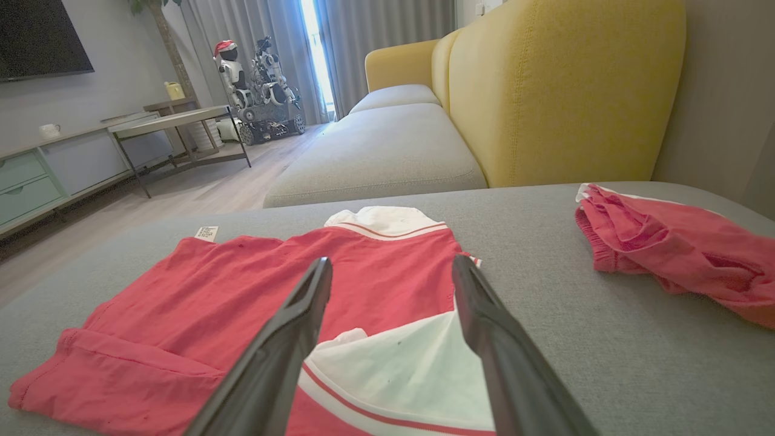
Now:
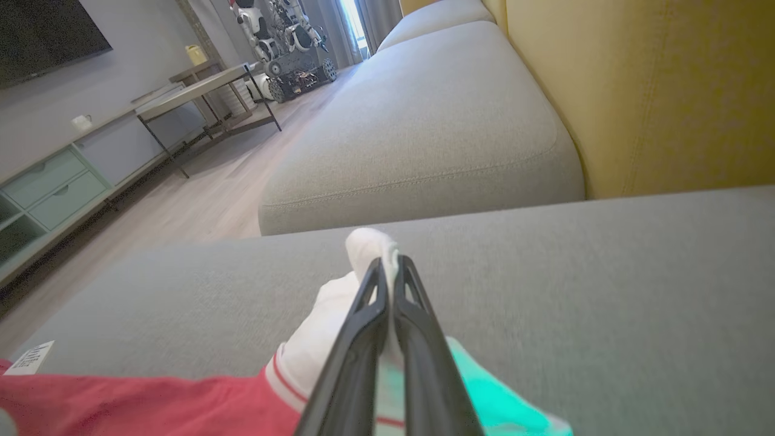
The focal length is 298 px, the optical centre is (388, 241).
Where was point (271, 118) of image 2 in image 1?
[242, 155]
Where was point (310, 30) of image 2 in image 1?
[286, 89]
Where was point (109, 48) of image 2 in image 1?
[91, 70]
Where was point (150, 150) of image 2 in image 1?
[113, 167]
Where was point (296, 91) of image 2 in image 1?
[266, 137]
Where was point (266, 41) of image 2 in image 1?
[243, 91]
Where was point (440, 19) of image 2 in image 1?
[400, 98]
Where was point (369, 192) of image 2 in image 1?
[355, 190]
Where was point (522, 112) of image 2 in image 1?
[454, 153]
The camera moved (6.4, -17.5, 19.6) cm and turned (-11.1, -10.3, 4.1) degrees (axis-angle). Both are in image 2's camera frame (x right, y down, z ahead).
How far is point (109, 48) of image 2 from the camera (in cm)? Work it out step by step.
Same point in image 1: (91, 70)
Lens distortion: too large to triangulate
Depth by eye ≈ 205.8 cm
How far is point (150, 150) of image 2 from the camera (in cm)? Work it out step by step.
Same point in image 1: (113, 167)
Lens distortion: too large to triangulate
Depth by eye ≈ 209.1 cm
